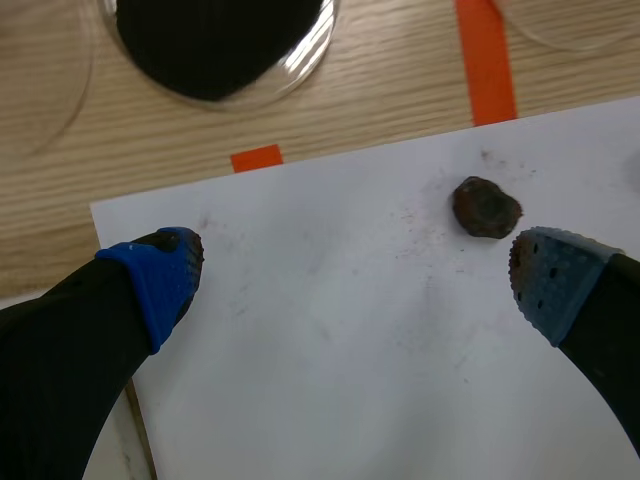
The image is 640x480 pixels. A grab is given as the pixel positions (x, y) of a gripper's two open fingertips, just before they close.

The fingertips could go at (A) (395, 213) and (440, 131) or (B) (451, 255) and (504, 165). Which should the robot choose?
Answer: B

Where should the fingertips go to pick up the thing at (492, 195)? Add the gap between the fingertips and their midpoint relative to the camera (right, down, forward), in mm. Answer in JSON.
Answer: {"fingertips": [[452, 253], [504, 167]], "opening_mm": 41, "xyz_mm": [64, -15, 162]}

